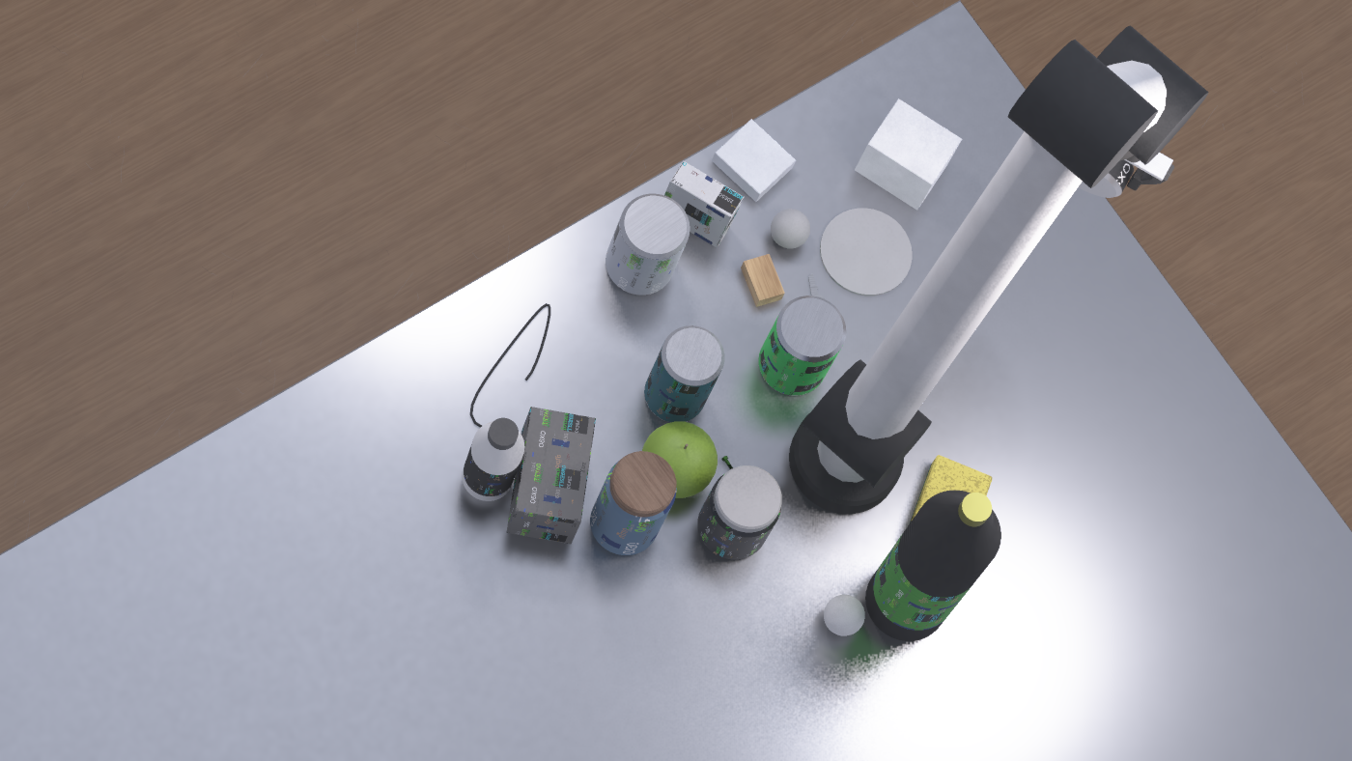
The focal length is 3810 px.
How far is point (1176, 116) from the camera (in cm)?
354.7
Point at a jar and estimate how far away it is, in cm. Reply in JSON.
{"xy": [740, 512], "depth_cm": 387.8}
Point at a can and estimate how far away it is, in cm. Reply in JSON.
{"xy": [647, 243], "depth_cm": 395.5}
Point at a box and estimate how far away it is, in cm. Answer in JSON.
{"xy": [551, 475], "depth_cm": 388.8}
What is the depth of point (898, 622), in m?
3.92
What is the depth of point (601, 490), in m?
3.89
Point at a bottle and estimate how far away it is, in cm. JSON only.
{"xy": [933, 564], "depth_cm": 375.1}
